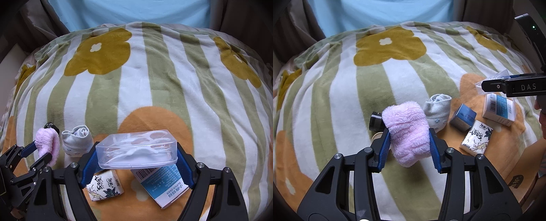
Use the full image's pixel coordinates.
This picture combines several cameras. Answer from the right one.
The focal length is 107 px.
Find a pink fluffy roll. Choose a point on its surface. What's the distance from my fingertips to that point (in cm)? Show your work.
Where the fingertips would meet: pixel (410, 136), depth: about 13.1 cm
Pink fluffy roll: pixel (407, 131), depth: about 11.9 cm
Forward = object depth - fingertip depth = 11.9 - 13.1 = -1.2 cm
Right of the fingertips: about -0.2 cm
Down from the fingertips: about -0.9 cm
Straight-line distance = sqrt(forward^2 + right^2 + down^2) = sqrt((-1.2)^2 + (-0.2)^2 + (-0.9)^2) = 1.5 cm
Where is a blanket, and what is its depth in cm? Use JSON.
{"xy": [341, 88], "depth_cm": 21.1}
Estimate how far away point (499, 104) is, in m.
0.180
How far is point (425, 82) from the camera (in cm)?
23.2
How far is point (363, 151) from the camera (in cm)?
7.4
